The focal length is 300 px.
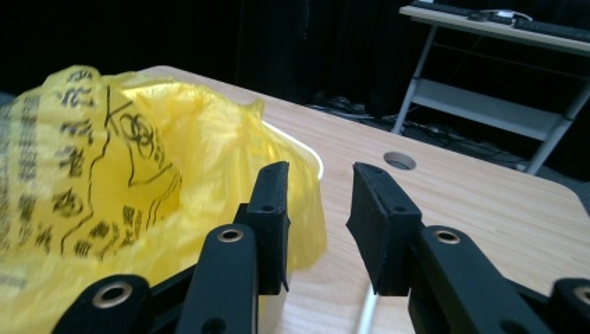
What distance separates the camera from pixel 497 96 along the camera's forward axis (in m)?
1.684

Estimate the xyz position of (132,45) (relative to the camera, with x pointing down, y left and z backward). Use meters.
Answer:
(-0.539, 0.716, -1.332)

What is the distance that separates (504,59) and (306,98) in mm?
1122

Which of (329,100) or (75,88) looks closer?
(75,88)

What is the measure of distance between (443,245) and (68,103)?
15.7 centimetres

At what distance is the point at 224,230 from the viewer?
71 mm

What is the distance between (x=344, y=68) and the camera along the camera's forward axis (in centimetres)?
211.8

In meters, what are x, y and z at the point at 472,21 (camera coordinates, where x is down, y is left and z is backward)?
(-0.589, -0.722, -1.216)

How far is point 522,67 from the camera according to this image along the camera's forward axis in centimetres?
156.8

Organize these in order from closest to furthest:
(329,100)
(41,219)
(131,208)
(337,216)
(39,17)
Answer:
1. (41,219)
2. (131,208)
3. (337,216)
4. (39,17)
5. (329,100)

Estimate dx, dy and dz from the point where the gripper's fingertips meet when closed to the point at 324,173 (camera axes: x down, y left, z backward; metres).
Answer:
(0.002, -0.032, -0.297)

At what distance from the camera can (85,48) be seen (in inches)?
45.89

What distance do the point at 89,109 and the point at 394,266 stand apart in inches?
5.51

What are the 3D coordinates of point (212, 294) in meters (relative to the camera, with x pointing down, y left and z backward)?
(0.022, 0.014, -0.053)

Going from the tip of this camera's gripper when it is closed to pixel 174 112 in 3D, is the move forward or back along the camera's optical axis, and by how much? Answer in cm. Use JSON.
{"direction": "forward", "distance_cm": 5.6}

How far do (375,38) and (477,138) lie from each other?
0.927 m

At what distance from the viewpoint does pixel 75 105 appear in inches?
5.25

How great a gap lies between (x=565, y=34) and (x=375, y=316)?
1.452 metres

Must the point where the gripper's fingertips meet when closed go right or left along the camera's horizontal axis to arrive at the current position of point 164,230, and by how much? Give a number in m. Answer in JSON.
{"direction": "left", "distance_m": 0.059}

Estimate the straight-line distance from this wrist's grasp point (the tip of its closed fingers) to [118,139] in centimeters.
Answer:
9.6

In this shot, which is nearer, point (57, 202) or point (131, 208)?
point (57, 202)

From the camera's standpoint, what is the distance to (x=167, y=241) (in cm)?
11.2

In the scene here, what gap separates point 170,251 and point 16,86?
131.5cm

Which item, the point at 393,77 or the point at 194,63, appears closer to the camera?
the point at 194,63

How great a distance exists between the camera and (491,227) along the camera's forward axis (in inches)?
14.15

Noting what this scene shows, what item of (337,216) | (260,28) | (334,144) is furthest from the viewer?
(260,28)

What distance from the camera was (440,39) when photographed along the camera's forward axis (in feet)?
5.429
